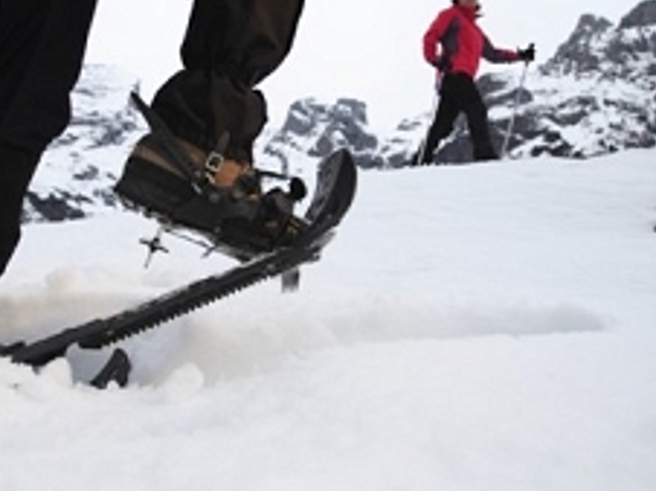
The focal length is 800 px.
The hiking boot at pixel x=207, y=196 has a width of 12 cm.
The straight-line distance between the hiking boot at pixel x=207, y=196 and the dark trousers at pixel x=53, y=18 is 38 cm.
Physically, the hiking boot at pixel x=207, y=196 is about 30 cm in length.
The camera is separated from the dark trousers at pixel x=53, y=18 by 129 cm.
